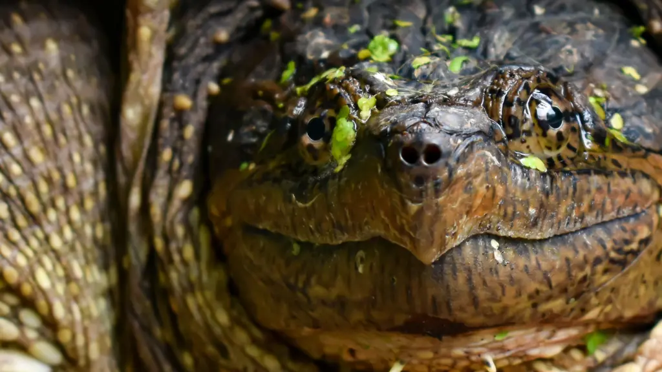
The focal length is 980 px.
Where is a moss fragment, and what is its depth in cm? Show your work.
Position in the image: (342, 137)
Edge pixels: (339, 170), (346, 105)
Apparent size = √((346 - 339)² + (170 - 105)²) = 65 px
Real size ≈ 1.3 cm
Distance from the camera = focal length × real size / apparent size = 980 × 1.3 / 65 = 19.6 cm
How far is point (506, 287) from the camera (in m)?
0.187
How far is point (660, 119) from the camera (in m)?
0.214
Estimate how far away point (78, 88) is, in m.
0.248
